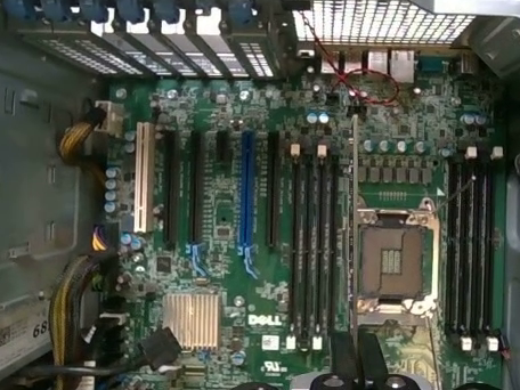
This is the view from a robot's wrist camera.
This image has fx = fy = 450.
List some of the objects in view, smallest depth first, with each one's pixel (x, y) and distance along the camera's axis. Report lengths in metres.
yellow black cable bundle: [71, 144]; 0.294 m
black cable connector: [95, 116]; 0.306 m
black cable connector: [161, 348]; 0.308 m
yellow black cable bundle: [99, 243]; 0.326 m
silver heat sink: [194, 319]; 0.356 m
metal CPU socket: [391, 258]; 0.359 m

